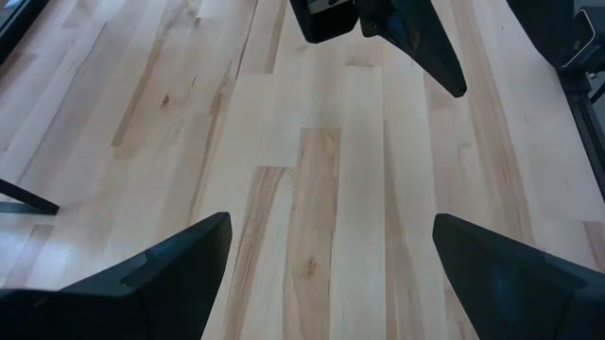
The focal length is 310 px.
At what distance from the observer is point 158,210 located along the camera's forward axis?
1.006ft

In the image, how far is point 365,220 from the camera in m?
0.280

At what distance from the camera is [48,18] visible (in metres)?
0.479

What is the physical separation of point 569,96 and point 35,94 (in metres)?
0.639

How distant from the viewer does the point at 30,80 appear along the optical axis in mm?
416

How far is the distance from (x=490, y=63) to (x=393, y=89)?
0.116 metres

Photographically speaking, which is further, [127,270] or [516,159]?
[516,159]

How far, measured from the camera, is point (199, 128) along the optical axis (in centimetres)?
34.8

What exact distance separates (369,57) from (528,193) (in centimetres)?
22.5

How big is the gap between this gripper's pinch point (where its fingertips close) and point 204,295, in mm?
48

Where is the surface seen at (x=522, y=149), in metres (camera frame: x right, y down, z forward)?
(0.212, -0.023, 0.295)

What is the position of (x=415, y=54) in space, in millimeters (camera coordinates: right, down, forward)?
(63, -67, 173)

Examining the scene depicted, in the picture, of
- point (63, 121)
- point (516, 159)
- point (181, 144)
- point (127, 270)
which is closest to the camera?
point (127, 270)

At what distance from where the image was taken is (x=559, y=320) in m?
0.060

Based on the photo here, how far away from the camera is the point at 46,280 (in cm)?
28.4

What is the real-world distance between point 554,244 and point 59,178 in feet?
1.616

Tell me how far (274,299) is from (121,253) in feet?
0.511

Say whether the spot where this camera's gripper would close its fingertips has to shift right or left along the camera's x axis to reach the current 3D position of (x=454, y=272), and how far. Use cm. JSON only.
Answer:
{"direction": "right", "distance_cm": 3.6}

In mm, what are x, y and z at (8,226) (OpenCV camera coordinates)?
(-309, 55, 315)

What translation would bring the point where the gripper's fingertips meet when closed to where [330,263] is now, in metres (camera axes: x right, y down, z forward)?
(0.012, 0.059, 0.157)

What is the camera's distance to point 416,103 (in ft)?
1.093

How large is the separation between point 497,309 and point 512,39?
0.398m

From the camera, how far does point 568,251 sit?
0.250 m

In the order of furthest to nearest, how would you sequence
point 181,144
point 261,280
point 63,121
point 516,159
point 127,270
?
point 63,121, point 181,144, point 516,159, point 261,280, point 127,270

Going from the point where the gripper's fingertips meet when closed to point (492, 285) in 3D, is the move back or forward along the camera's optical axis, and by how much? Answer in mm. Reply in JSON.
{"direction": "back", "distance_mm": 31}

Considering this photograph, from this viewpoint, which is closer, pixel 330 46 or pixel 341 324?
pixel 341 324

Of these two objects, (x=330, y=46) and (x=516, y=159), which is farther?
(x=330, y=46)
